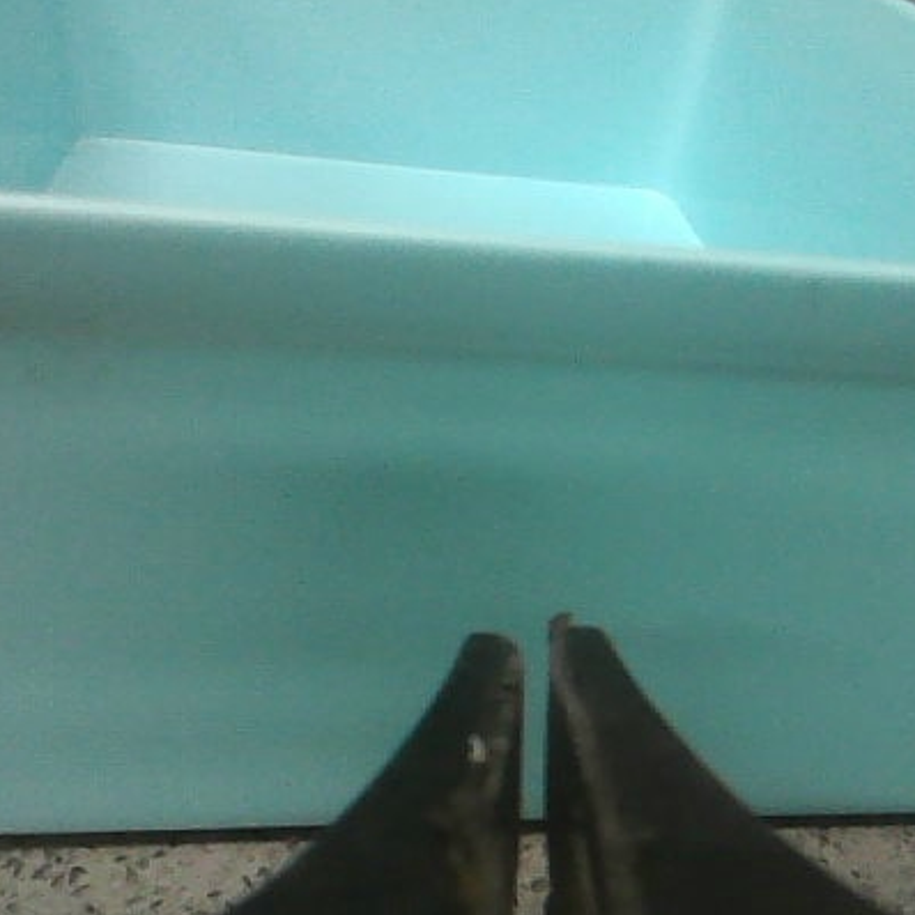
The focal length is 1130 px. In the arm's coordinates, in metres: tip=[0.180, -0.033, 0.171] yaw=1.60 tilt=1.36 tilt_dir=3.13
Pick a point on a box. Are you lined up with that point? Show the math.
Box: pixel (483, 562)
Spot straight below the gripper: below the picture
Offset right in the picture ≈ -0.005 m
Offset up in the picture ≈ 0.037 m
Picture right, in the arm's axes = (cos(yaw), sin(yaw)) = (cos(1.60), sin(1.60)) = (-0.029, 1.000)
Picture up, in the arm's axes = (-sin(yaw), cos(yaw)) = (-1.000, -0.029)
Move = offset right × picture right + offset up × picture up = -0.005 × (-0.029, 1.000) + 0.037 × (-1.000, -0.029) = (-0.037, -0.006) m
Target = tip + move = (0.180, -0.033) + (-0.037, -0.006) = (0.143, -0.039) m
Length of the move = √((-0.037)² + (-0.006)²) = 0.037 m
Lined up (within 0.02 m)? 0.037 ≥ 0.02, so no
